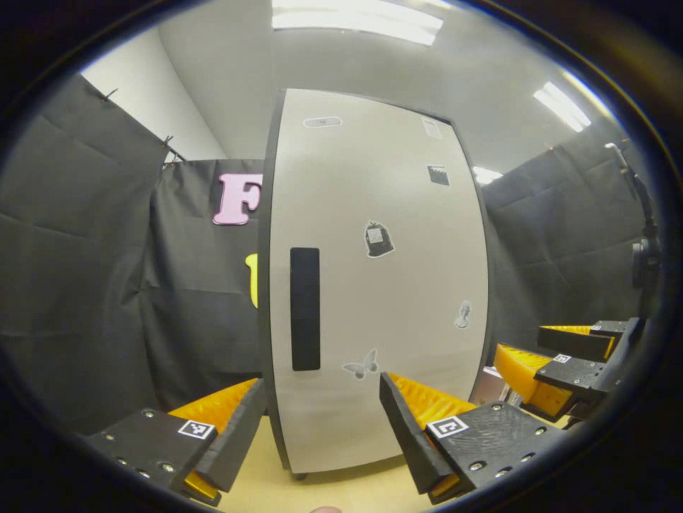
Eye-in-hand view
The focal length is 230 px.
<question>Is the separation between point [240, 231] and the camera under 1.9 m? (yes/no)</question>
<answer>yes</answer>
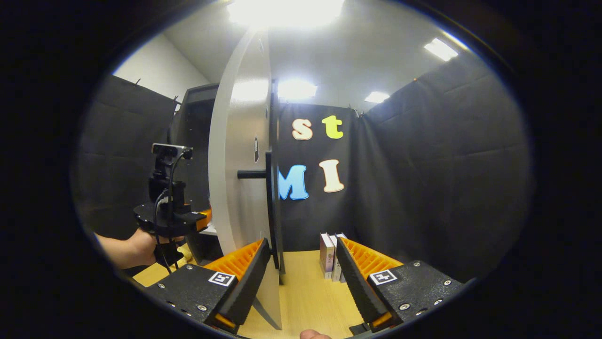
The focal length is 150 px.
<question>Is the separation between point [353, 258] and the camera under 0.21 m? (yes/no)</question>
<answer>yes</answer>
